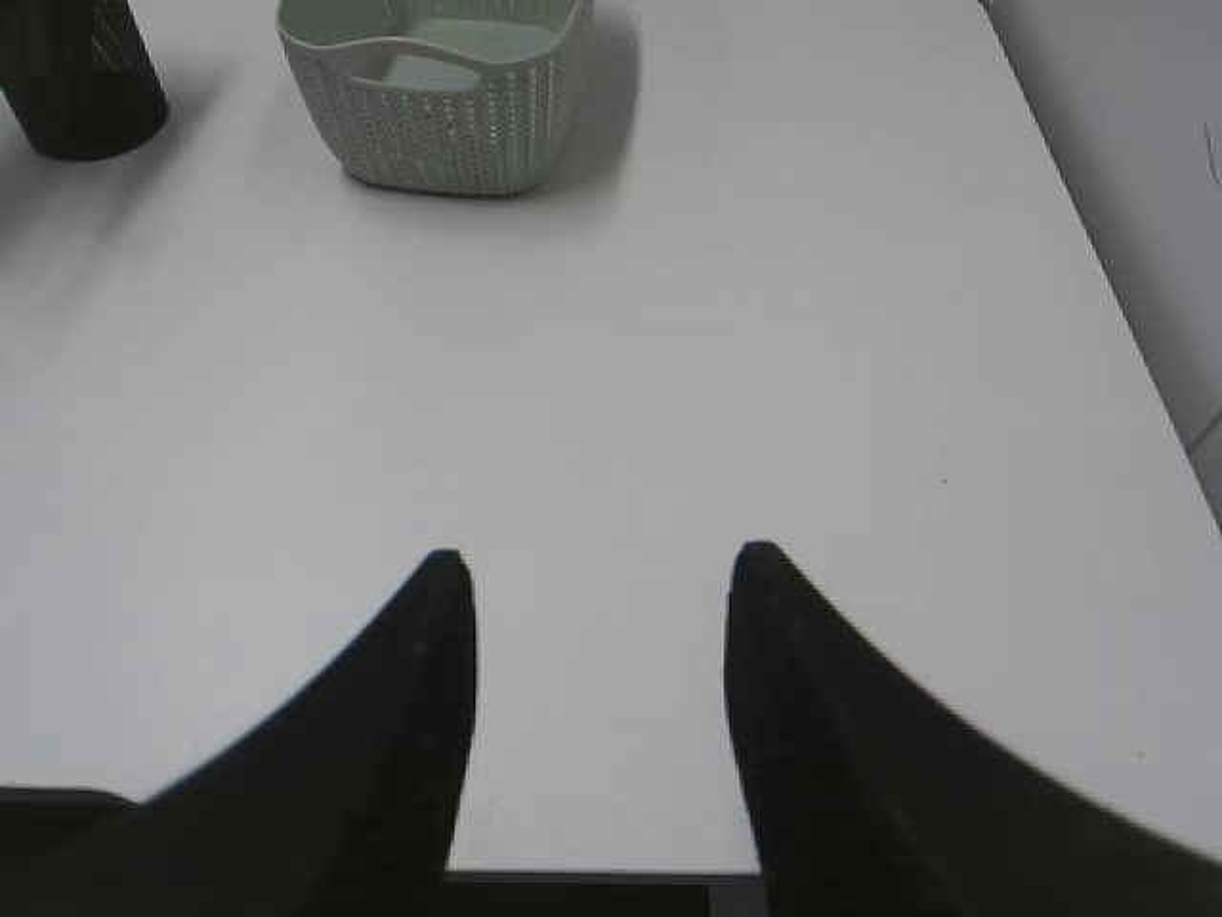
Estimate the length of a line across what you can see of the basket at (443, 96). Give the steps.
Real size ≈ 13.6 cm
Edges: (304, 97), (577, 97)
Size in pixels = 577 − 304 = 273 px
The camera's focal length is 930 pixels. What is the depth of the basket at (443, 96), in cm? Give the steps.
Distance from the camera = focal length × real size / size in pixels = 930 × 13.6 / 273 = 46.3 cm
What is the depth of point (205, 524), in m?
0.384
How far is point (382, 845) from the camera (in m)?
0.073
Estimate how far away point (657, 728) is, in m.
0.338
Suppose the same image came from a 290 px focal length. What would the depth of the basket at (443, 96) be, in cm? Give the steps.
Distance from the camera = focal length × real size / size in pixels = 290 × 13.6 / 273 = 14.4 cm
